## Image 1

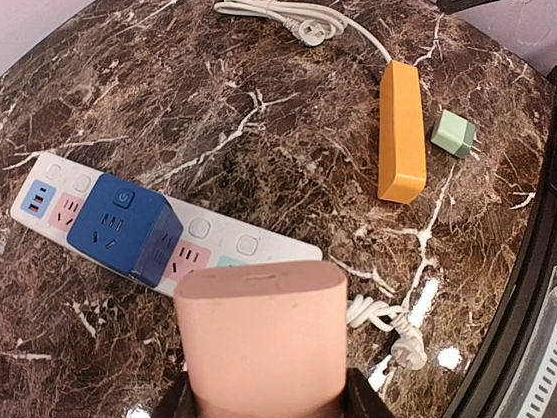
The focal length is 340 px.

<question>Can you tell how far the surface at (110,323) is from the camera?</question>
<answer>~27.1 cm</answer>
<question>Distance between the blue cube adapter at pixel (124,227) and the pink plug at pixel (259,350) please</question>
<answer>~17.1 cm</answer>
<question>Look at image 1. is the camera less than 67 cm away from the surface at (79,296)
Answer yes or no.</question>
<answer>yes</answer>
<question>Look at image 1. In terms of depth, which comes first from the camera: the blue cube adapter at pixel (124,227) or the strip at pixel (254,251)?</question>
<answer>the blue cube adapter</answer>
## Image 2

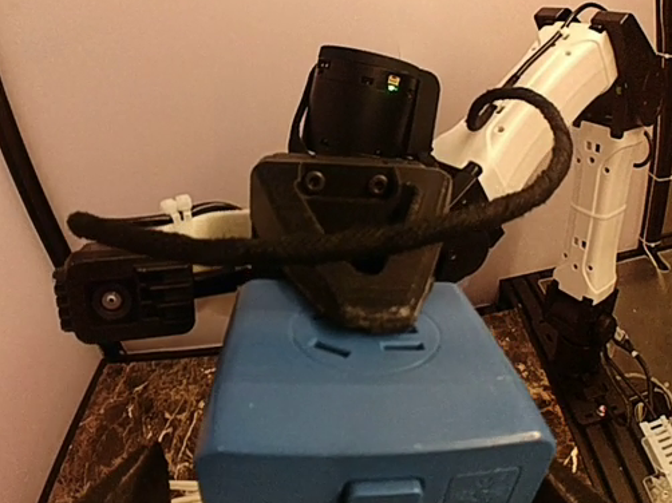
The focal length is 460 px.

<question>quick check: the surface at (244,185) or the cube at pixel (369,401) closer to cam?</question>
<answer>the cube at pixel (369,401)</answer>
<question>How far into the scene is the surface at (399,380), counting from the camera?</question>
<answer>~7.9 cm</answer>
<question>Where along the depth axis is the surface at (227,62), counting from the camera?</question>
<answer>~56.0 cm</answer>
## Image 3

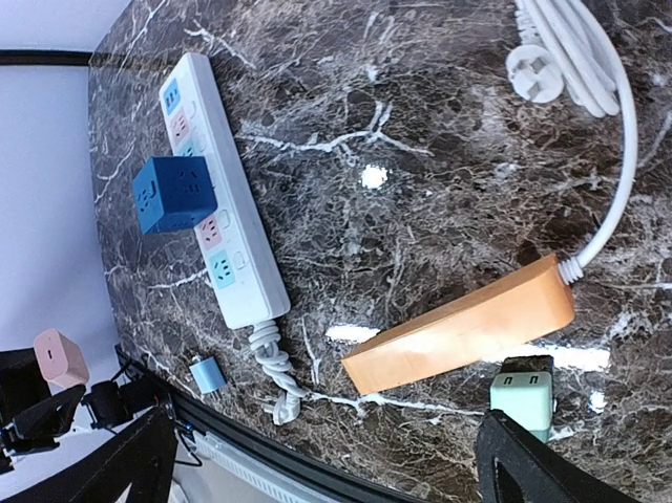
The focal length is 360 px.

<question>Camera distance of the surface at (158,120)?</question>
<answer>~44.3 cm</answer>
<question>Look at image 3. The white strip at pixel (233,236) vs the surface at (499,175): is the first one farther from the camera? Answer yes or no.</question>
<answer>yes</answer>
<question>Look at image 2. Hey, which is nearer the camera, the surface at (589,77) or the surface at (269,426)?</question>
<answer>the surface at (269,426)</answer>
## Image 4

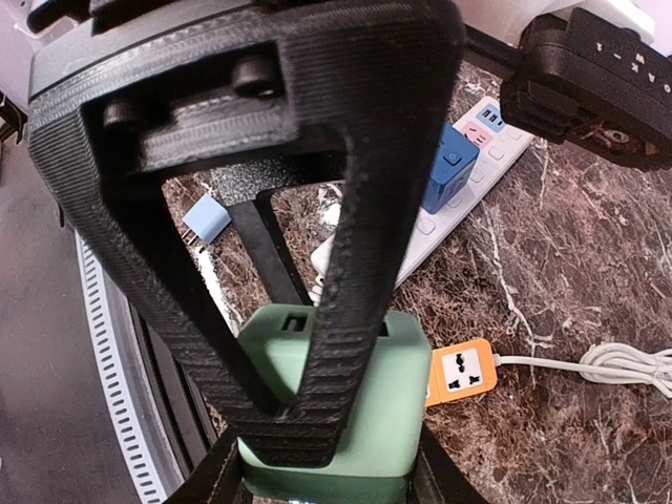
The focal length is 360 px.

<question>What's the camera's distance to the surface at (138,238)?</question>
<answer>~5.1 cm</answer>
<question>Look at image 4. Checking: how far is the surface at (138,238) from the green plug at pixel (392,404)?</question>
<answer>~5.5 cm</answer>
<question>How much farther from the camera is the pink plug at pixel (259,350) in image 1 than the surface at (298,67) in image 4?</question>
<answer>3.8 cm</answer>
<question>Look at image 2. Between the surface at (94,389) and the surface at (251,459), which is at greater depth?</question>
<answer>the surface at (94,389)</answer>
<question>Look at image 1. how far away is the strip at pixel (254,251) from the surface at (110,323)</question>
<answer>~14.8 cm</answer>
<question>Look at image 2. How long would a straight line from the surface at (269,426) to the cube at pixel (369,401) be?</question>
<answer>~1.7 cm</answer>
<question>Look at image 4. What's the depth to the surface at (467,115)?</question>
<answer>~37.9 cm</answer>
